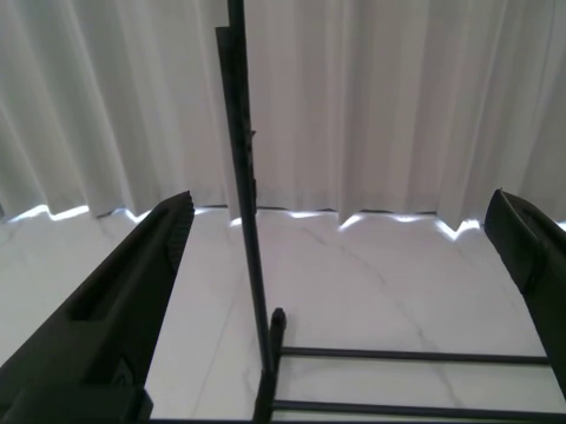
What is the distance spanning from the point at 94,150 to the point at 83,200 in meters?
0.246

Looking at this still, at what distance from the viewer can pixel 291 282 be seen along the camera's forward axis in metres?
1.188

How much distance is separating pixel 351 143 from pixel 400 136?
16.7cm

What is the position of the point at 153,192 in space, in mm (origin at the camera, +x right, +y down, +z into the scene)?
(-509, -77, 1557)

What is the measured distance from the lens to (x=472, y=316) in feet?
3.347

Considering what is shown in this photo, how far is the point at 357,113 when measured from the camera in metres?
1.260

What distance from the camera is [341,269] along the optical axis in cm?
122.2

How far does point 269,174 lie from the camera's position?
1456 mm

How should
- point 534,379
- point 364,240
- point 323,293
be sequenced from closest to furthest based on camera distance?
point 534,379, point 323,293, point 364,240

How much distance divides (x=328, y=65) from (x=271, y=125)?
0.282 metres

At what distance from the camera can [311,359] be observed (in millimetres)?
933

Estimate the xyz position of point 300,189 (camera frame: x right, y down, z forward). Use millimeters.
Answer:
(70, -88, 1460)

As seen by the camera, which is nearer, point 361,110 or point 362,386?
point 362,386

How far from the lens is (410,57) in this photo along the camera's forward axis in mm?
1142

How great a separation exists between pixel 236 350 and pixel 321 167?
717mm

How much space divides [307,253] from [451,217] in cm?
54.7

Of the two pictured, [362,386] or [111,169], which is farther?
[111,169]

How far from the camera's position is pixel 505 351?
36.07 inches

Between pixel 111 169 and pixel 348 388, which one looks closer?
pixel 348 388

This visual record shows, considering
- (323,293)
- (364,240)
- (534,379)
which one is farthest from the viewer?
(364,240)

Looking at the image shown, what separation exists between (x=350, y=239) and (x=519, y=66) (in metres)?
0.753

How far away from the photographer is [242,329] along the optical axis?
1038 millimetres

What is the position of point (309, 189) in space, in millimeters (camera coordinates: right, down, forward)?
(106, -87, 1456)
